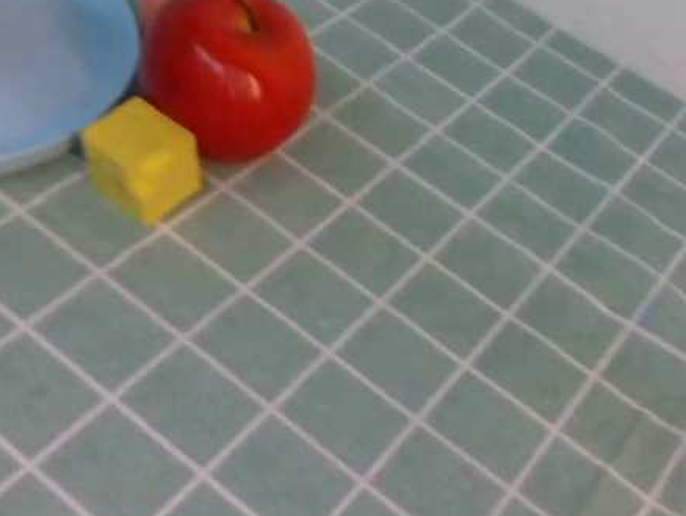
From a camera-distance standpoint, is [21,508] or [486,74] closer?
[21,508]

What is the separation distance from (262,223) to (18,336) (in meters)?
0.111

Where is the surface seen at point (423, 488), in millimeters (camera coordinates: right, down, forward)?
(30, 86, 352)

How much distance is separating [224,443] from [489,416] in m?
0.106

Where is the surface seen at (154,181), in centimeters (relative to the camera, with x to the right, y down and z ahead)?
(-7.7, -3.1, 39.1)

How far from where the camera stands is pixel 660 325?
0.423 metres

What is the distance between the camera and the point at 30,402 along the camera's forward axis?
346 mm

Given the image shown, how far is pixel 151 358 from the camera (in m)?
0.365

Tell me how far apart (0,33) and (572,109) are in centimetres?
28.5

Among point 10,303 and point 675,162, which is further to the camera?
point 675,162

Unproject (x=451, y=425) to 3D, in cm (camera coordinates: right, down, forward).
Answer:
(4.3, 6.6, 37.1)

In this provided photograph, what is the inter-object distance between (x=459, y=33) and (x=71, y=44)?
20.5 cm

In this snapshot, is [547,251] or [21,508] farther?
[547,251]

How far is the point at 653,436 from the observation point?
386mm

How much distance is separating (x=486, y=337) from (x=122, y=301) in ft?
0.492

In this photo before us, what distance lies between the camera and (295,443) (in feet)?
1.161

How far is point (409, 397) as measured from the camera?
0.375m

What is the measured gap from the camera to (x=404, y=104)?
47.9 cm

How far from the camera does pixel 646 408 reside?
0.394 m

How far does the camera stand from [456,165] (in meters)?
0.460

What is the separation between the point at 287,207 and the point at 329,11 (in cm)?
14.3
